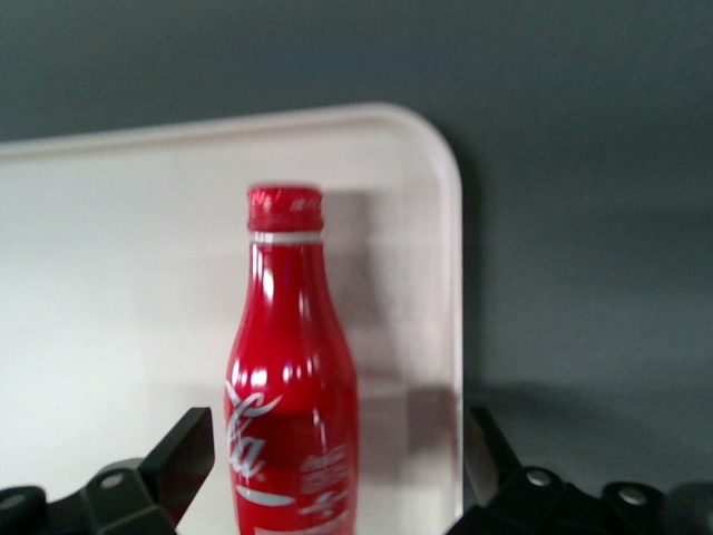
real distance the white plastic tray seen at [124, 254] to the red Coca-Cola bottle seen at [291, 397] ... 13.2 centimeters
